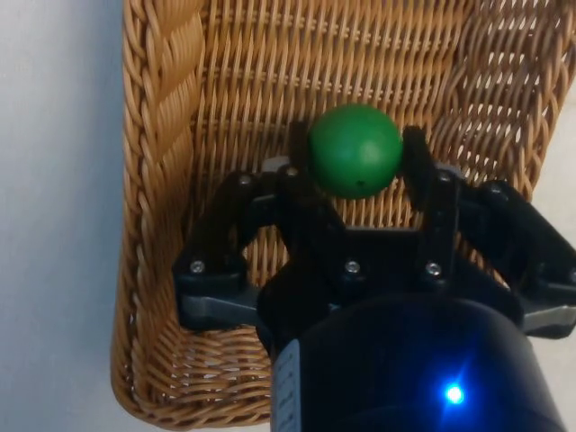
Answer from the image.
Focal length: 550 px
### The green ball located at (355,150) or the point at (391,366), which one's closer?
The point at (391,366)

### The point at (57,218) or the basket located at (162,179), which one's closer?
The basket located at (162,179)

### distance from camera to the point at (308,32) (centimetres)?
26.1 cm

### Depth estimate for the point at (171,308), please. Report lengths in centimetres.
29.1 cm

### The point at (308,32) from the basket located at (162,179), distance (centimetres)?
9.9 cm

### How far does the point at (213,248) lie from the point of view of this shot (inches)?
6.3 in

